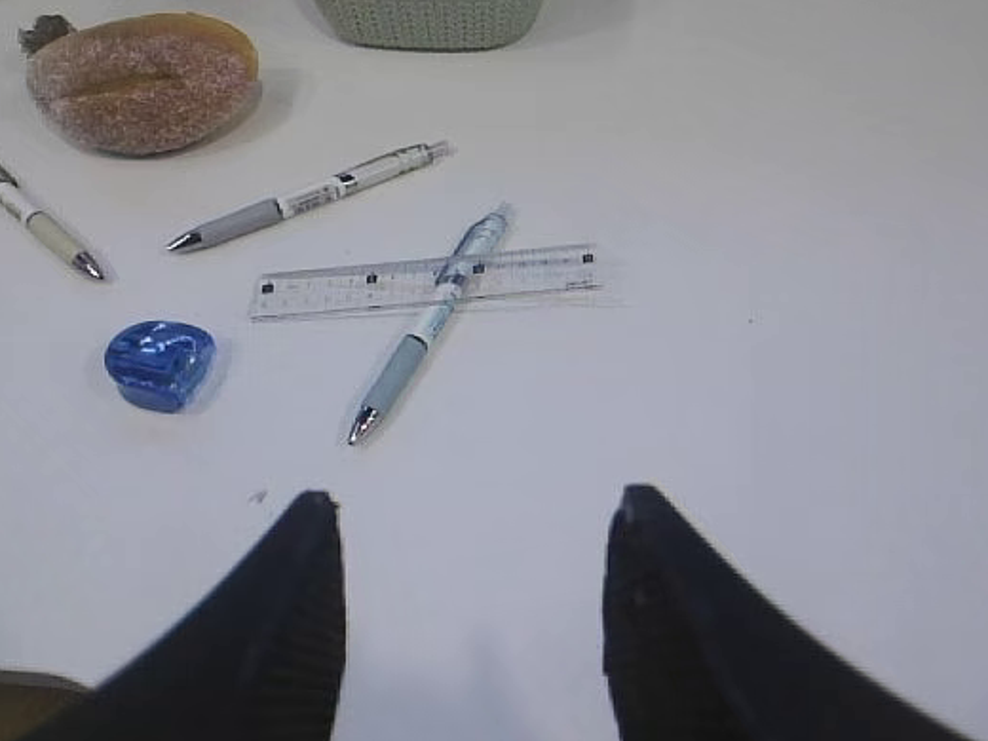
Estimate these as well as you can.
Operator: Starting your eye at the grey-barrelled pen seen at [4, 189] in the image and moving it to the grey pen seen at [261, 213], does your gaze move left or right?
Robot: right
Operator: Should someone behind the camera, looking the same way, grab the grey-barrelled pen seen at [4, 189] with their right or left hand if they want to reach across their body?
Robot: right
